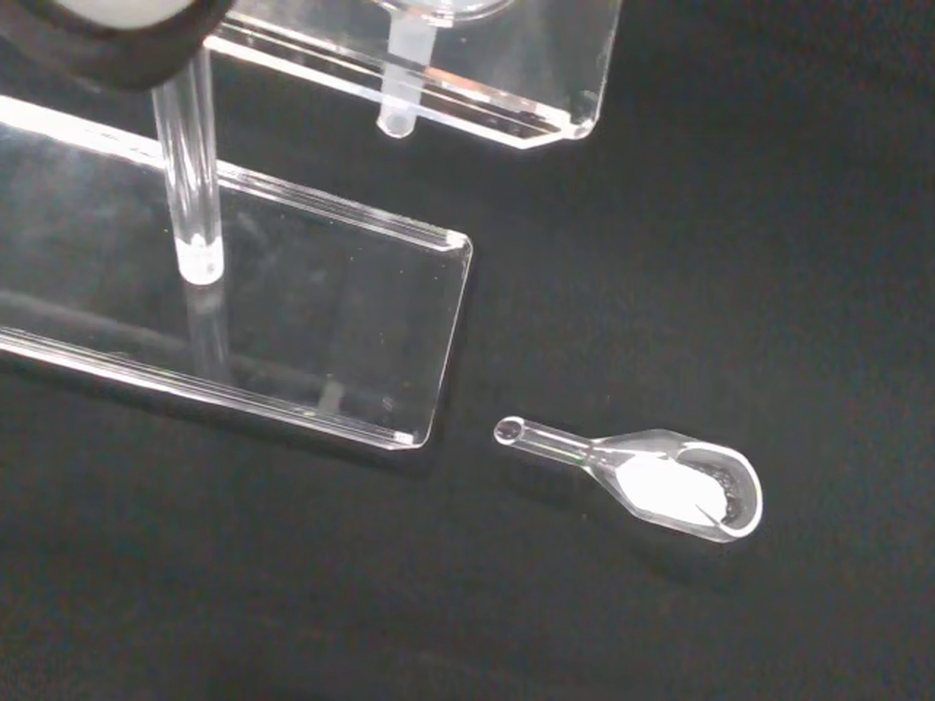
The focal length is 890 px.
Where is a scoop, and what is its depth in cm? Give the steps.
Location: (649, 478)
Endpoints: (494, 429), (763, 507)
Span in the image = √((763 − 494)² + (507 − 429)²) = 280 px
Actual span ≈ 10.7 cm
Depth = focal length × actual span / span in the image = 890 × 10.7 / 280 = 34.0 cm
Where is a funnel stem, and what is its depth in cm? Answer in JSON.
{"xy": [398, 91], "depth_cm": 17.7}
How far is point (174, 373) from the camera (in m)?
0.326
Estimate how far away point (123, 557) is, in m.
0.300
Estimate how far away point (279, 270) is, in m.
0.351
